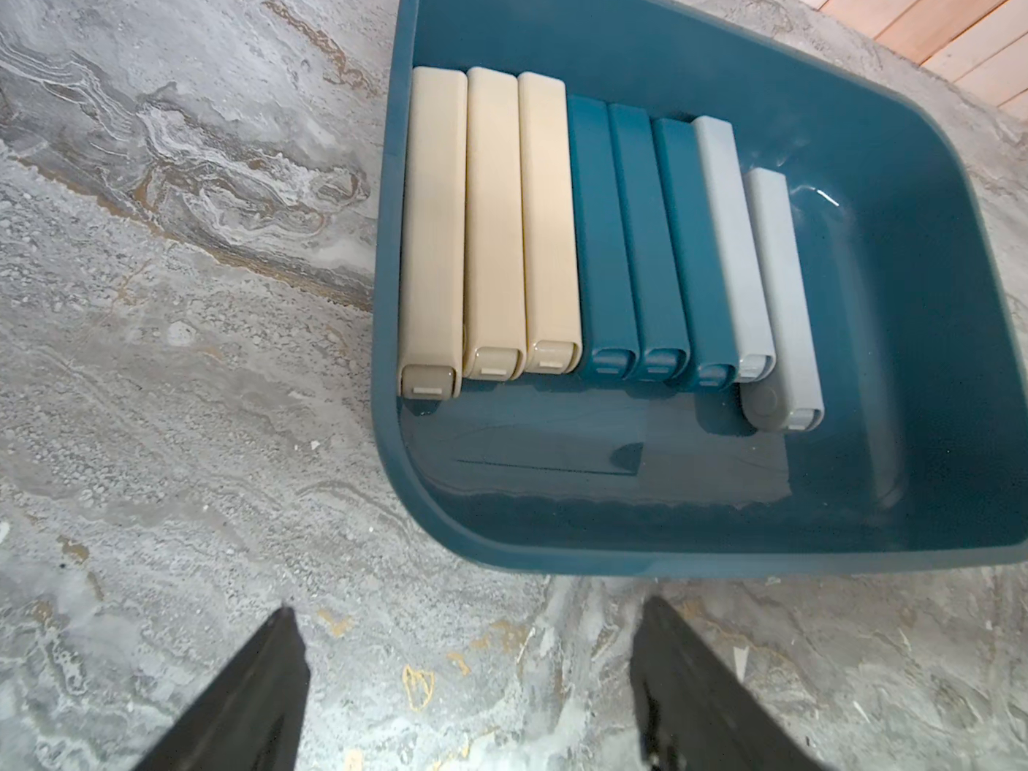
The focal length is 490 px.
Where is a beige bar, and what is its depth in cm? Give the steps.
Position in the image: (432, 221)
Edge pixels: (429, 399), (436, 69)
Span in the image = sqrt((436 - 429)^2 + (399 - 69)^2) = 330 px
Actual span ≈ 13.9 cm
Depth = focal length * actual span / span in the image = 490 * 13.9 / 330 = 20.6 cm
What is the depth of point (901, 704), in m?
0.271
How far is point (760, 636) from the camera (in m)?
0.253
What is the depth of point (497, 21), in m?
0.229
